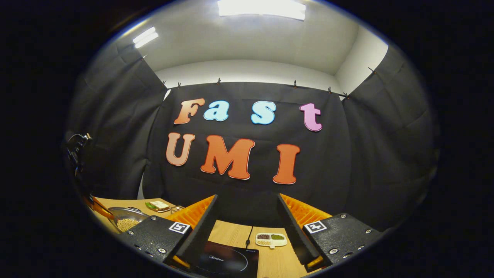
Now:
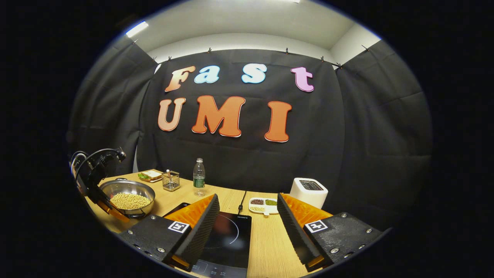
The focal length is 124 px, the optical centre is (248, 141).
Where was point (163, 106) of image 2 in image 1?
[172, 139]
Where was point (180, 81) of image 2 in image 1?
[190, 114]
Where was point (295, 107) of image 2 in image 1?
[303, 149]
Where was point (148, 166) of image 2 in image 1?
[154, 194]
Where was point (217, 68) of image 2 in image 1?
[227, 104]
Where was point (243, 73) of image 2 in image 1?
[252, 112]
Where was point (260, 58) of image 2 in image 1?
[269, 94]
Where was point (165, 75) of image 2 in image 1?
[175, 104]
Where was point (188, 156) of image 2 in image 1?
[195, 193]
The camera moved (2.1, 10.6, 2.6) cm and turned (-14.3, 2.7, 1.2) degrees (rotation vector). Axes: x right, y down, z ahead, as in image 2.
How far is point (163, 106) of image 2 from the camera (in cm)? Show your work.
In image 1: (172, 139)
Lens distortion: too large to triangulate
Estimated depth ≈ 81.8 cm
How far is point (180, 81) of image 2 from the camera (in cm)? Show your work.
In image 1: (190, 114)
Lens distortion: too large to triangulate
Estimated depth ≈ 82.9 cm
